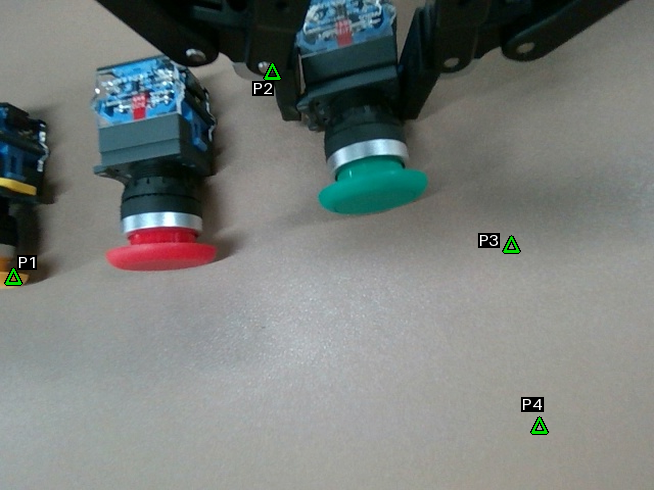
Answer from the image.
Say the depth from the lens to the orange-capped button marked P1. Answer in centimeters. 16.0 centimeters
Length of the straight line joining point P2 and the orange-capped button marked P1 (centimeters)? 13.5 centimeters
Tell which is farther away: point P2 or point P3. point P3
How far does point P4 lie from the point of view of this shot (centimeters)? 14.0 centimeters
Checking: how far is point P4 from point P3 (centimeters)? 6.6 centimeters
